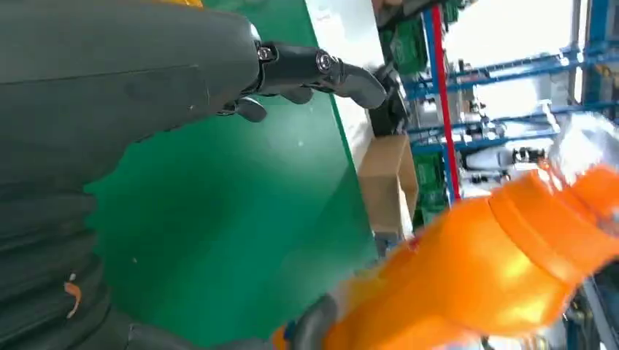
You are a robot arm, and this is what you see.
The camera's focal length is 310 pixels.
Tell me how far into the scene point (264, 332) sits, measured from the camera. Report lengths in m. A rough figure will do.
About 0.49 m
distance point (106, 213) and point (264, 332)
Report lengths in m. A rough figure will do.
About 0.32 m
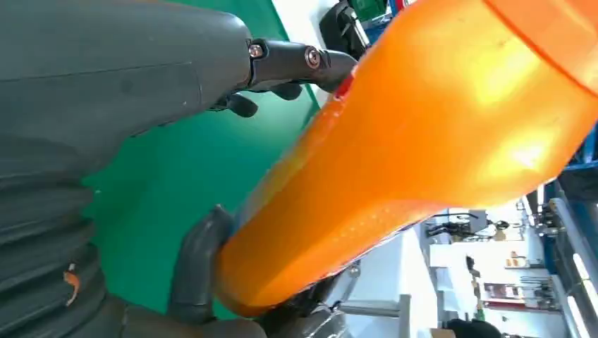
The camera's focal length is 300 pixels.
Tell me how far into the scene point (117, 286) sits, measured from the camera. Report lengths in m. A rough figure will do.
About 0.31 m
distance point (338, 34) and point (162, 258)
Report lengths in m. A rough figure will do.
About 0.84 m
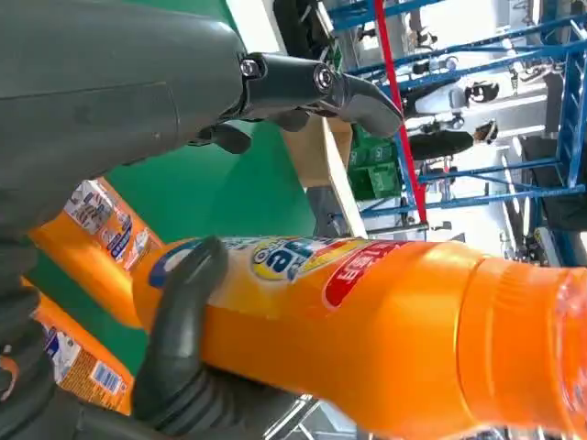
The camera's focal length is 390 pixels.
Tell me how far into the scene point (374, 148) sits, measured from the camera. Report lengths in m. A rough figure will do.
About 2.86 m
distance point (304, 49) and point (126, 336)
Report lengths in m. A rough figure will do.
About 0.80 m
